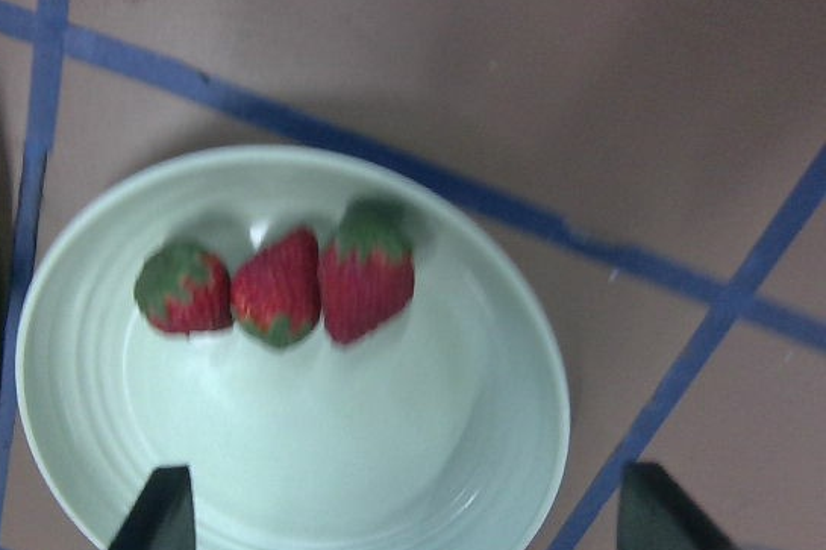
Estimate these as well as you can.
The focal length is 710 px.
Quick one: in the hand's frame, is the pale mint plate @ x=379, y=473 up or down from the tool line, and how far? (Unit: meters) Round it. The gripper should go 0.05m down.
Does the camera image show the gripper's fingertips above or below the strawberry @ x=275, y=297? In the camera image, the gripper's fingertips are below the strawberry @ x=275, y=297.
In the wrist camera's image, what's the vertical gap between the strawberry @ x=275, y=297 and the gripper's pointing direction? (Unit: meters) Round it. Nudge it 0.03m up.
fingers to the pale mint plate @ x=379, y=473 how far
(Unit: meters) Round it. I estimate 0.12m.
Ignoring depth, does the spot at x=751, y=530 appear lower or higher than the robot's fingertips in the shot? The spot at x=751, y=530 is lower in the shot.
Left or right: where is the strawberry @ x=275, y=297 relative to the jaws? Left for the strawberry @ x=275, y=297.
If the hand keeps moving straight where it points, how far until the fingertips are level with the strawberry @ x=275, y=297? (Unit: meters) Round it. 0.06m along the approach axis.
